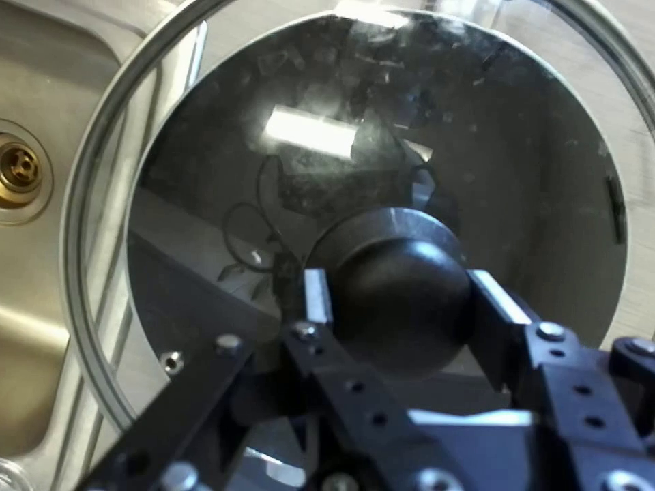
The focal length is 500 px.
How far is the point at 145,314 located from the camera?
208mm

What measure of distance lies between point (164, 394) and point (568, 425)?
0.076 meters

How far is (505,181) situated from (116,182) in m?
0.257

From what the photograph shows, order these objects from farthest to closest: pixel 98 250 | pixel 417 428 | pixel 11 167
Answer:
pixel 11 167 → pixel 98 250 → pixel 417 428

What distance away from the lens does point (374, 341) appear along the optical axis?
0.503 ft

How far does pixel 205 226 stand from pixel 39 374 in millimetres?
425

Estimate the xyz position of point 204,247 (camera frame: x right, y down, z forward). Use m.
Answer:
(-0.051, 0.001, 0.203)

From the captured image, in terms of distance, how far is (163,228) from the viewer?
201mm

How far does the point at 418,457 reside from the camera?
0.254ft

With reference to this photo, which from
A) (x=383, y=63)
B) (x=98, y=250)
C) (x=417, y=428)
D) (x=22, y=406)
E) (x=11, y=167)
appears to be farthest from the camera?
(x=11, y=167)

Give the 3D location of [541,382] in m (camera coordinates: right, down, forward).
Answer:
(0.044, 0.028, 0.105)

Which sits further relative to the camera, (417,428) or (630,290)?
(630,290)

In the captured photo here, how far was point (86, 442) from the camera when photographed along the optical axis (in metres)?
0.394

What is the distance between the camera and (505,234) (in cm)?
20.2

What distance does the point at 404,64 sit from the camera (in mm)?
192

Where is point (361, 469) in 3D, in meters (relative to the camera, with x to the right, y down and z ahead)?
(0.005, 0.037, 0.082)

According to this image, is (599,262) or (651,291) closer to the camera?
(599,262)

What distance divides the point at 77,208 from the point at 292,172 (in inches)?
3.53

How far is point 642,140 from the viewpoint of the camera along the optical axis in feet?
1.101

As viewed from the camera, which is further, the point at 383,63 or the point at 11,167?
the point at 11,167

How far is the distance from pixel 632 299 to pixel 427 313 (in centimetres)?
28.0

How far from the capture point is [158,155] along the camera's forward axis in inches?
7.78

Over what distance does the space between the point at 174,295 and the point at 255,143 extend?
0.235 ft
